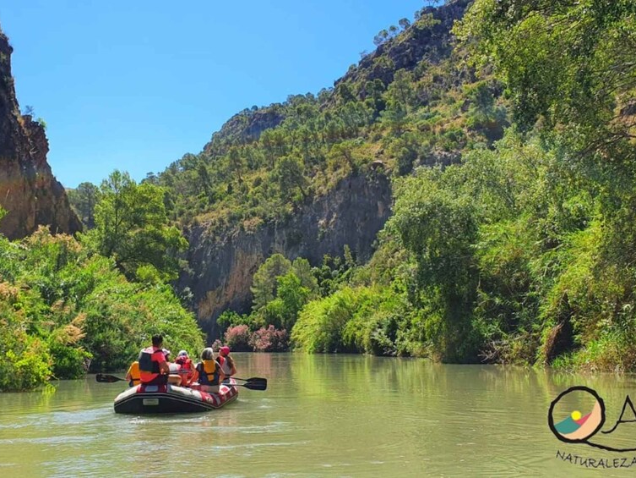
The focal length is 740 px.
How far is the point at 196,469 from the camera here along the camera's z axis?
29.0ft

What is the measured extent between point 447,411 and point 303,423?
3087 millimetres

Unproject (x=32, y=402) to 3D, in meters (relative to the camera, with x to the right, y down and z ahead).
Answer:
(-6.44, 3.68, 16.79)

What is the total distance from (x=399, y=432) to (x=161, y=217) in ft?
143

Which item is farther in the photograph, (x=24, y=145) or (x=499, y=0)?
(x=24, y=145)

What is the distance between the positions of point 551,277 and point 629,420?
49.8 ft

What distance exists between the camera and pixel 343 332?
189 ft

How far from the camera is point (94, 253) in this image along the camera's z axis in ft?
151

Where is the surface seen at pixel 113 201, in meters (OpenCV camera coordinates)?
(-14.33, -2.60, 52.04)

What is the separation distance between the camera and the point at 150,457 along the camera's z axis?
9.79 metres

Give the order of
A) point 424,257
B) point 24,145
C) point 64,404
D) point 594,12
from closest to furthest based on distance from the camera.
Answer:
point 594,12 < point 64,404 < point 424,257 < point 24,145

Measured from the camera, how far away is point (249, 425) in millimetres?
13005

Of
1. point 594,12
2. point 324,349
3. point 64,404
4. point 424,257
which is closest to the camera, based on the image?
point 594,12

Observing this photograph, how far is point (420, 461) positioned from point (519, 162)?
1142 inches

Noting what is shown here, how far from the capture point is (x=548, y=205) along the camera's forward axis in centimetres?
2734

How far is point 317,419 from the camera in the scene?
13.6 metres

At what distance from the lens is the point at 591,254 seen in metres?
19.6

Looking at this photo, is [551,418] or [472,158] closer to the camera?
[551,418]

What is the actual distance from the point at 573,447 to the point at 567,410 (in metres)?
3.90

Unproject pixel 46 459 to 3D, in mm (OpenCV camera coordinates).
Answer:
(-3501, 2839, 9571)

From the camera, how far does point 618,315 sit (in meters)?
20.6

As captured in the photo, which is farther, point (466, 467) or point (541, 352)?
point (541, 352)

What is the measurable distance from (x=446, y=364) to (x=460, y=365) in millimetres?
1354
